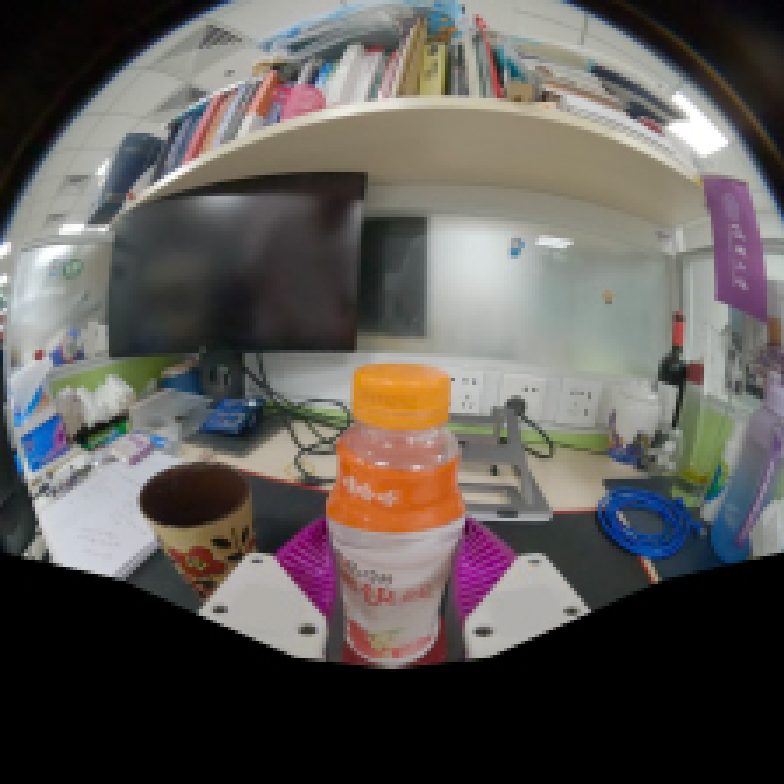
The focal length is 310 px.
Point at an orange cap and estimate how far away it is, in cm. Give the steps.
Pixel: (386, 397)
Edge pixels: (355, 397), (449, 397)
Span in pixels = 449 - 355 = 94 px
Real span: about 3.0 cm
Depth = focal length * real span / span in pixels = 310 * 3.0 / 94 = 9.9 cm
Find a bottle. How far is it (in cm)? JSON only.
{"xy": [397, 509], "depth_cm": 9.6}
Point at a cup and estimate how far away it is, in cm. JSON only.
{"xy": [201, 516], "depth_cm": 20.5}
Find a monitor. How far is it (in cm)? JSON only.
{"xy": [260, 264], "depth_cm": 45.0}
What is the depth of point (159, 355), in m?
0.465
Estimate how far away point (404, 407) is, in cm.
9.3
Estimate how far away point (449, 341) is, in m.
0.545
